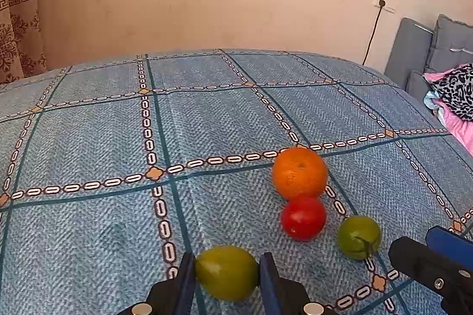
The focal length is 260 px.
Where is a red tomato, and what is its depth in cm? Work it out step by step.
Position in the image: (303, 217)
Endpoints: (280, 216), (325, 220)
Size in the image = sqrt((325 - 280)^2 + (220 - 216)^2) = 45 px
Physical size: about 2.8 cm
Distance from the camera = focal length * physical size / size in the image = 260 * 2.8 / 45 = 16.2 cm
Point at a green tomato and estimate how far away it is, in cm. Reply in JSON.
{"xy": [227, 270], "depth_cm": 11.4}
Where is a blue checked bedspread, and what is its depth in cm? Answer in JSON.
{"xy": [87, 174], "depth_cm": 17.8}
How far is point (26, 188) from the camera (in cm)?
15.8
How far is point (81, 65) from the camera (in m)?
0.333
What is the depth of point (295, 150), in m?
0.174
